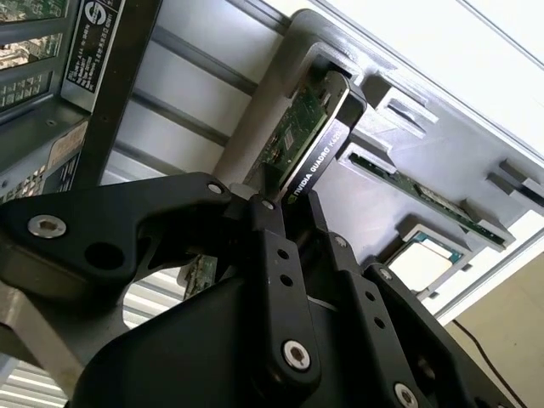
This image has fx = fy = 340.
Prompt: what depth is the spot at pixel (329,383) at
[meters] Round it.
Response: I'd say 0.07 m.

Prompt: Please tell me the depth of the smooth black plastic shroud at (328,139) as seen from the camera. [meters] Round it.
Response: Around 0.13 m.

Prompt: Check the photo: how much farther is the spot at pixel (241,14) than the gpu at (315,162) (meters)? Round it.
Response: 0.05 m behind.

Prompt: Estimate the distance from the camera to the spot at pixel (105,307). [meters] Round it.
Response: 0.07 m or so.

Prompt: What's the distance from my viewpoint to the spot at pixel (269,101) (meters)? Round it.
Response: Maybe 0.20 m.

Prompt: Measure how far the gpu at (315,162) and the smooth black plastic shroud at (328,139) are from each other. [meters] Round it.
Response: About 0.01 m.

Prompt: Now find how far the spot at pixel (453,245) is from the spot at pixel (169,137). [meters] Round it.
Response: 0.22 m or so.

